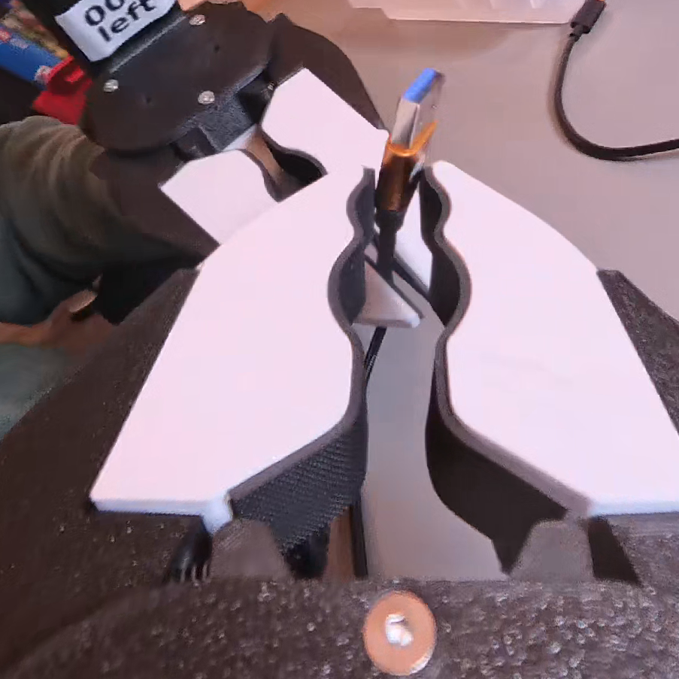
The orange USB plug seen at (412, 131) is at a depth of 0.115 m.
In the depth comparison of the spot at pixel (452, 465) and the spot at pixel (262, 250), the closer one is the spot at pixel (452, 465).
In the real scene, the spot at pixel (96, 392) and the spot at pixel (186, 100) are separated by 0.151 m, point to point.
